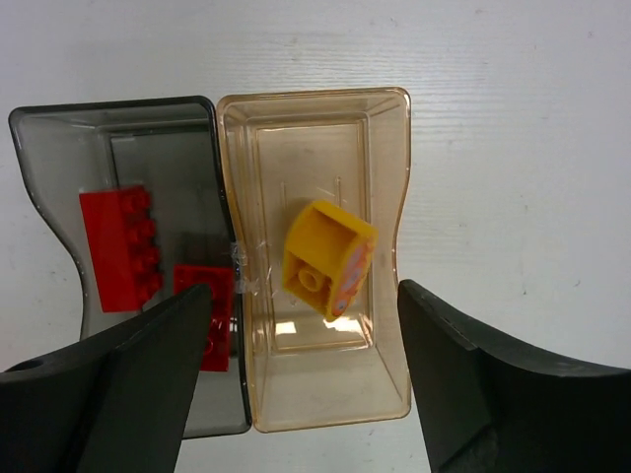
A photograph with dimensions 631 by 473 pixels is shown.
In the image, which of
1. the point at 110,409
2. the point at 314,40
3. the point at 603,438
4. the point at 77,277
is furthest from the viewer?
the point at 77,277

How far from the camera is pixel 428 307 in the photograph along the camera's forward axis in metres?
0.111

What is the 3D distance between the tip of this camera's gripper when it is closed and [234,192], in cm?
5.3

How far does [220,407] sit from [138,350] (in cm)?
13.0

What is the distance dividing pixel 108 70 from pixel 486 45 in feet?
0.681

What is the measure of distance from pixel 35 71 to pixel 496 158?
0.261 metres

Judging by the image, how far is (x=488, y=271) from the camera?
25.3 cm

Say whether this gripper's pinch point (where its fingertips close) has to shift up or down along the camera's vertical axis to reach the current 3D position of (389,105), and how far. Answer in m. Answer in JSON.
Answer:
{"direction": "up", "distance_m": 0.076}

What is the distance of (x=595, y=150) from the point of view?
0.786 ft

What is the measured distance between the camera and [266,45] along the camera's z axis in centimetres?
20.8

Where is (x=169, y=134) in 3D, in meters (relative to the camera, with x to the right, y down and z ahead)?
(-0.082, -0.058, 0.215)

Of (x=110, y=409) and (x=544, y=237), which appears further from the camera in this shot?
(x=544, y=237)

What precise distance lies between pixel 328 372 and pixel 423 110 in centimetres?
16.4

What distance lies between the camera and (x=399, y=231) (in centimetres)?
24.1

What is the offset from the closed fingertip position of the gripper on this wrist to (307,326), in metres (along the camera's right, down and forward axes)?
(-0.001, 0.037, 0.102)

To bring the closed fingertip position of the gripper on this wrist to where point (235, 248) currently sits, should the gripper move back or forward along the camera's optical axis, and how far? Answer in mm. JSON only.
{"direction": "forward", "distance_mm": 40}

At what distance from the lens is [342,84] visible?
21.7 centimetres

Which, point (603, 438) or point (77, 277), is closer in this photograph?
point (603, 438)

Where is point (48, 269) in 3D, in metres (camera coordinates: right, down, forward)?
(-0.159, 0.018, 0.229)

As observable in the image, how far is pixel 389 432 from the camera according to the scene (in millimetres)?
280

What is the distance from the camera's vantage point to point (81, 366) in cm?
7.1

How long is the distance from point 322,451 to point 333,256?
169 millimetres

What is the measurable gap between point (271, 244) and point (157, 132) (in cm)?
9.0

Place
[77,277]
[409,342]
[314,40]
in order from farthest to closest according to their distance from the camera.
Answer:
1. [77,277]
2. [314,40]
3. [409,342]

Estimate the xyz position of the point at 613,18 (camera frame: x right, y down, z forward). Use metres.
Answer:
(0.169, -0.126, 0.221)

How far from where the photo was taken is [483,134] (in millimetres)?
230

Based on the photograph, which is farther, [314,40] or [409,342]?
[314,40]
